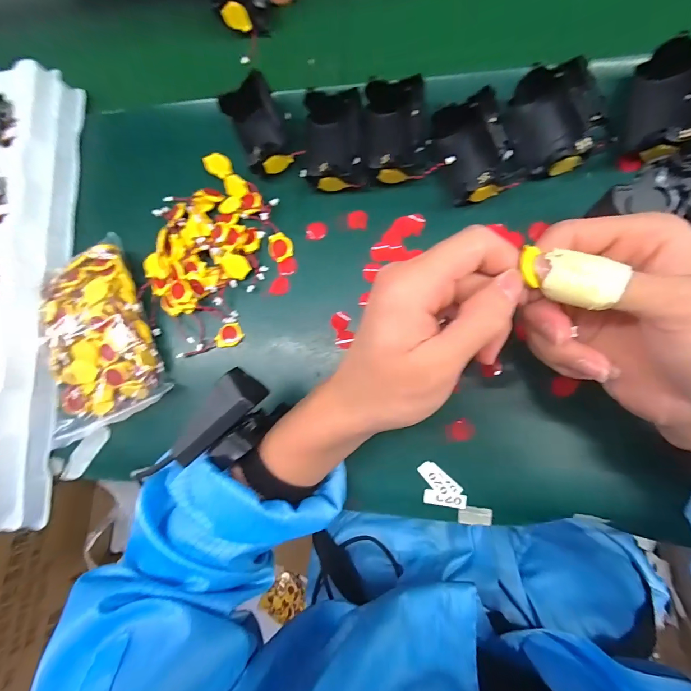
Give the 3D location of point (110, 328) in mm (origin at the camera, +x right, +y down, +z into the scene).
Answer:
(-204, -15, 318)

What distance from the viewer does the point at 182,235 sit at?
33.1cm

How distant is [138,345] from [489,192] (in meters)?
0.315

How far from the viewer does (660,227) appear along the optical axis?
0.576ft

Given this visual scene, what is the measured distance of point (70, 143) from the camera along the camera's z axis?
36.5 centimetres

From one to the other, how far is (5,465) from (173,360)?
0.165 metres

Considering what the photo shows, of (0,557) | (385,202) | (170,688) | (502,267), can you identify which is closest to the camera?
(502,267)

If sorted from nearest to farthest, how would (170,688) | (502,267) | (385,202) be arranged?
(502,267) < (170,688) < (385,202)

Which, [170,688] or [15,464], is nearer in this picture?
[170,688]

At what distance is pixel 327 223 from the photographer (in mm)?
318

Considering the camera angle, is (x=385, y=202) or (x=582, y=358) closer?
(x=582, y=358)

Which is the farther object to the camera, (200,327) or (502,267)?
(200,327)

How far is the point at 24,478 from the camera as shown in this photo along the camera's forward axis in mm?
326

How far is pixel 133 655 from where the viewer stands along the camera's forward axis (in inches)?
8.56

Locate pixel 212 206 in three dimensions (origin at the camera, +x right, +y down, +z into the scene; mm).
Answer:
(-121, -126, 334)

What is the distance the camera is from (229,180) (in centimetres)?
32.6

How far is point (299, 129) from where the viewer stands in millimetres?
317

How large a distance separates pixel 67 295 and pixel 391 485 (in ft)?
1.057

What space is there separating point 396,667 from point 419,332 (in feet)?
0.748

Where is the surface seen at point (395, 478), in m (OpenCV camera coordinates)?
(0.039, 0.104, 0.286)

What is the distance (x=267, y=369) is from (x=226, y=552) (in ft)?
0.454

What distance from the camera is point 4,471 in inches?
12.45
